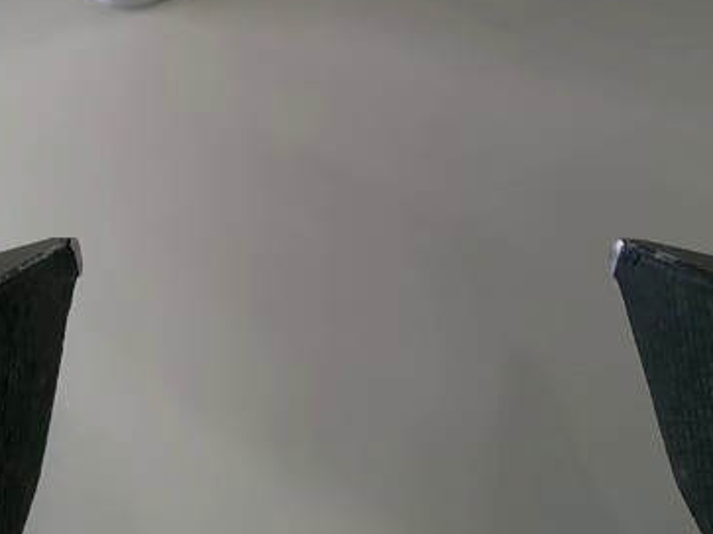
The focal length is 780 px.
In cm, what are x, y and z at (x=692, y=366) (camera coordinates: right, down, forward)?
(3.6, 1.0, 8.8)

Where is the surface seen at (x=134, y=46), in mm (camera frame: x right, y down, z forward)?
(-53, -53, 178)

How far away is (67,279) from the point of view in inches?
3.80

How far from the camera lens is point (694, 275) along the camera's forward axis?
8.7cm

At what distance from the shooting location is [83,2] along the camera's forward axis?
18.7 centimetres

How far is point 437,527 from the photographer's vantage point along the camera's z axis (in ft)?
0.36

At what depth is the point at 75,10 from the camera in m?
0.19

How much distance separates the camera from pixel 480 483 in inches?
4.34

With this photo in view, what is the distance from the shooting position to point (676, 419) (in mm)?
92

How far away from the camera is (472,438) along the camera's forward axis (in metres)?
0.11

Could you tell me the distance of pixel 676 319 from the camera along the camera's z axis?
0.297 feet

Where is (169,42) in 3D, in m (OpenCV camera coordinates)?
(-0.044, -0.053, 0.177)

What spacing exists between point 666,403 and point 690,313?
0.01m
